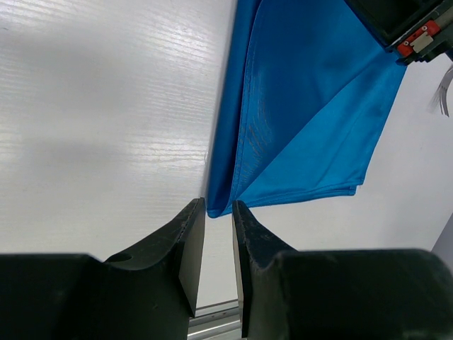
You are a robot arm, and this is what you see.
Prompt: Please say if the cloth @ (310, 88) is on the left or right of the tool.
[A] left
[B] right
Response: B

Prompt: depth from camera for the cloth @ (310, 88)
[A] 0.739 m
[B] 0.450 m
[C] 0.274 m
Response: C

